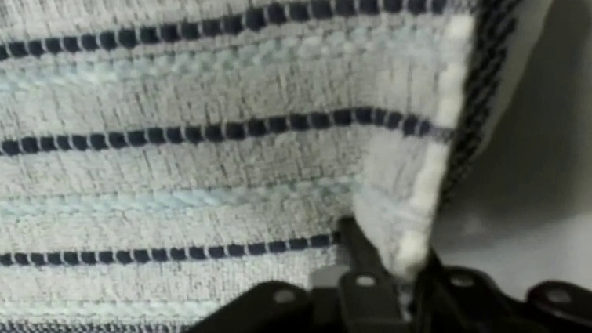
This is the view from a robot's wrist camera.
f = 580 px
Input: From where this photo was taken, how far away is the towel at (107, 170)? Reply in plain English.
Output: The camera is 6.7 inches from the towel at (107, 170).
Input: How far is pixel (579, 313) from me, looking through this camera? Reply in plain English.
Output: Somewhere near 4.5 inches.
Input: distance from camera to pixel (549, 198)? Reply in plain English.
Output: Pixel (549, 198) sits about 6.7 inches away.
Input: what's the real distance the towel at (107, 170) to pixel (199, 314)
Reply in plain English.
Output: Close to 2.2 inches.
